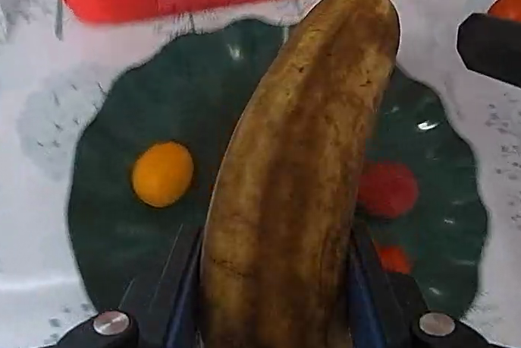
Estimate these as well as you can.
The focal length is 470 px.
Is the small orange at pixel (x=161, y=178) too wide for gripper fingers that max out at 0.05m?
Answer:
No
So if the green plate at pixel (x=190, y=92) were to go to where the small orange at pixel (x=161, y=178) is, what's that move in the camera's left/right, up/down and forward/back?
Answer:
Left 0.008m / down 0.047m / back 0.049m
